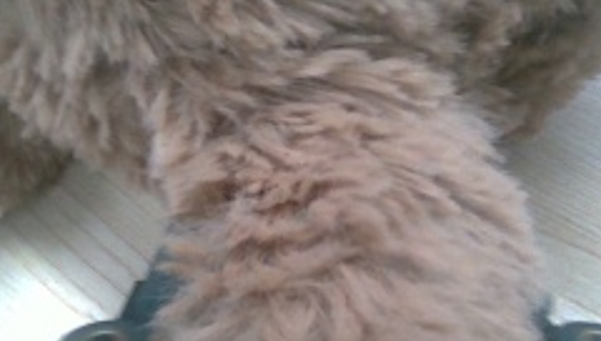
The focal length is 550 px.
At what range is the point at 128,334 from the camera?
71 mm

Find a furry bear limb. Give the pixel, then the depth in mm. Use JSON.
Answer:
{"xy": [331, 206], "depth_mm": 75}

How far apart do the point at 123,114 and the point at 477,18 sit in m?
0.062

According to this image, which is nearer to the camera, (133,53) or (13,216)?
(133,53)

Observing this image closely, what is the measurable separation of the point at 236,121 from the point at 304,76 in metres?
0.012

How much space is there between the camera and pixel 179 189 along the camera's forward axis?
0.082 m

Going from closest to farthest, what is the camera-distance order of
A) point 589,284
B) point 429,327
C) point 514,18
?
1. point 429,327
2. point 514,18
3. point 589,284

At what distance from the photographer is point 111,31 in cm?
8.4

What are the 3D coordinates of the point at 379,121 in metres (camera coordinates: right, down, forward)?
(0.012, -0.007, 0.083)

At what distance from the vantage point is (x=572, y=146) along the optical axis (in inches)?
5.46

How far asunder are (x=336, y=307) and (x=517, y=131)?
0.223ft

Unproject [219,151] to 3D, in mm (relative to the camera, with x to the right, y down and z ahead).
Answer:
(-12, -3, 82)

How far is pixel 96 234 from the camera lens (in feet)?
0.425

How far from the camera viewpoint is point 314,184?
77 millimetres

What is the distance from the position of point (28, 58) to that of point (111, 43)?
0.019 meters

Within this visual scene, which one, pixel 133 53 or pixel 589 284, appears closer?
pixel 133 53

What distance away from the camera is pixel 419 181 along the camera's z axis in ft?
0.254

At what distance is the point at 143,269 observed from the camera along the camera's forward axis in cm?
11.7
